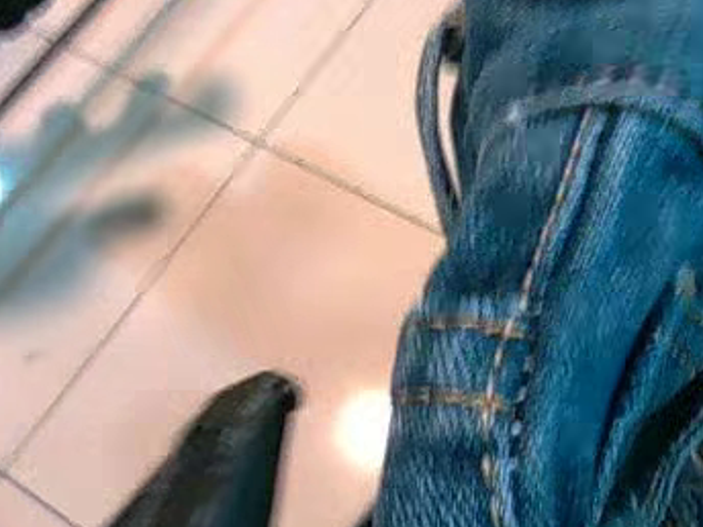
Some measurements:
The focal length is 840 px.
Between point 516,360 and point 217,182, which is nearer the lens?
Point 516,360
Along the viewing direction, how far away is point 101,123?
117.8 cm
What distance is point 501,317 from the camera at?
10.6 cm
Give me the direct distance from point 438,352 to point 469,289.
1.0 cm
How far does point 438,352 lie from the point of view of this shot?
10.7 cm
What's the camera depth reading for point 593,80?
11.9 cm
